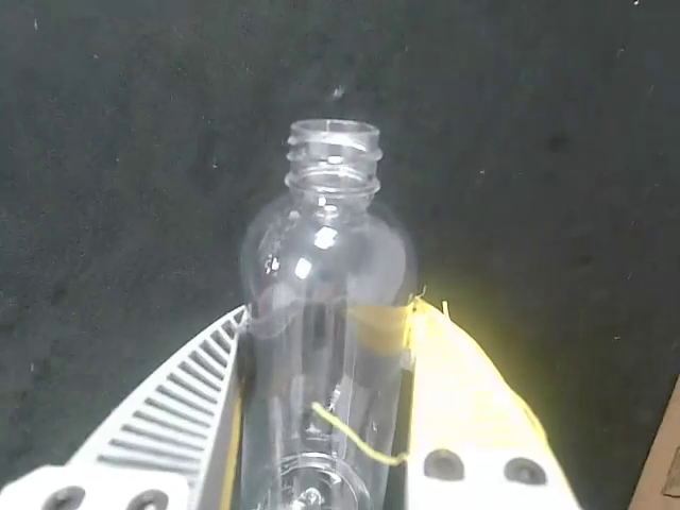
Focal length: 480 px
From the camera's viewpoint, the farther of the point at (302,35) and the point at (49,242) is the point at (302,35).
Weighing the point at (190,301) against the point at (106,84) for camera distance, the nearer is the point at (190,301).
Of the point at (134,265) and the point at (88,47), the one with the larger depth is the point at (88,47).
